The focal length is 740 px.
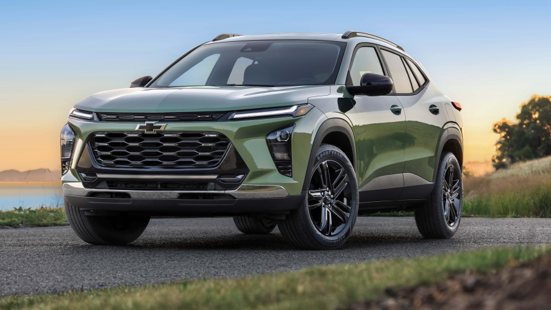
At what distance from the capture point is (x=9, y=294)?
4854 millimetres

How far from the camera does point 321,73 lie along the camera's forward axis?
24.8ft

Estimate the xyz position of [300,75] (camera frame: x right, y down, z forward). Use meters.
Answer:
(0.25, -0.81, 7.58)

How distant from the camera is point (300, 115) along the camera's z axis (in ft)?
21.5

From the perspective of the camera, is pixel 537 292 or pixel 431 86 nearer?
pixel 537 292

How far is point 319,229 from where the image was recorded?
271 inches

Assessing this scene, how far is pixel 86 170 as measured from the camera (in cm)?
680

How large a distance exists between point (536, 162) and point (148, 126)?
177ft

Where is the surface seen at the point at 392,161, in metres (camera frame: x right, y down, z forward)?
(1.25, 0.07, 7.93)

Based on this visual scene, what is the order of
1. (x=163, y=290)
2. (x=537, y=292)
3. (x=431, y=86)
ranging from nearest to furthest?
(x=537, y=292)
(x=163, y=290)
(x=431, y=86)

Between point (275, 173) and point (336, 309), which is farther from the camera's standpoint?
point (275, 173)

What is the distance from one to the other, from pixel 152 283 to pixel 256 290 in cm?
159

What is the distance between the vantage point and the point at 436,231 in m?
8.86

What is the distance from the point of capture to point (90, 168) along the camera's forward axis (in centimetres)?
677

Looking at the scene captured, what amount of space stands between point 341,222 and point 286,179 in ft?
3.19

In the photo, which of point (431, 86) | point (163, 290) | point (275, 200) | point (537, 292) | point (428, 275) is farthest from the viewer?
point (431, 86)

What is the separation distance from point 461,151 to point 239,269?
194 inches

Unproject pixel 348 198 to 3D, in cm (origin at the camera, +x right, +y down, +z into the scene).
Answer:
(69, 42, 708)

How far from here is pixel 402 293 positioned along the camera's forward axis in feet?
10.1

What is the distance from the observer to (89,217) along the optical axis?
23.8 ft

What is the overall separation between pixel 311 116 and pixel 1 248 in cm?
341

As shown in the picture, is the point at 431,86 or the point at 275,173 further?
the point at 431,86

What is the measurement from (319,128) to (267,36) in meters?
2.18
